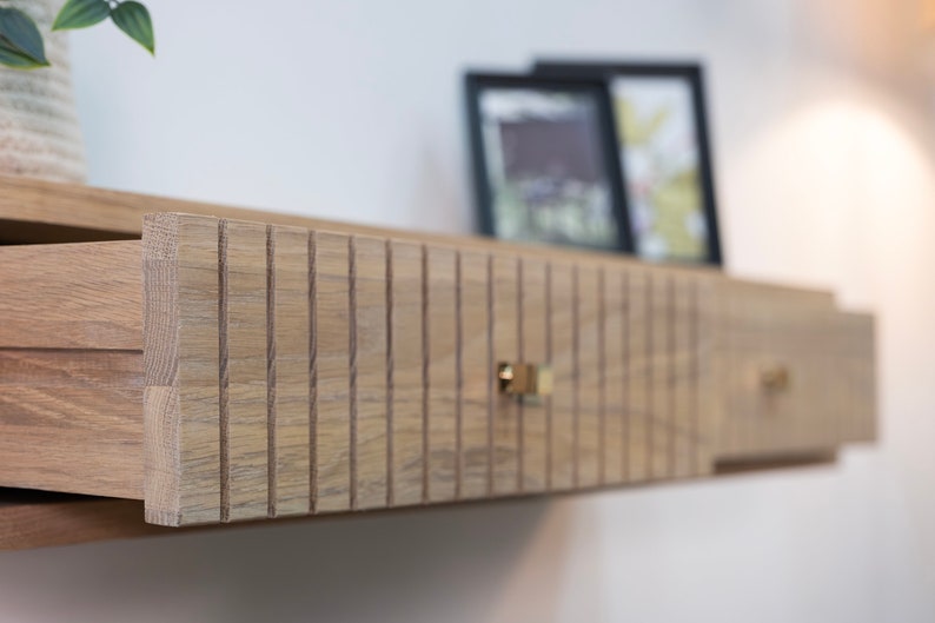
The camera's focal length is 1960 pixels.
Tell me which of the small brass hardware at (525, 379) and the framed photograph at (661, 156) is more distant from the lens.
the framed photograph
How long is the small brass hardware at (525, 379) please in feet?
0.1 ft
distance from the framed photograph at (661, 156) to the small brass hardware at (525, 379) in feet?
2.0 ft
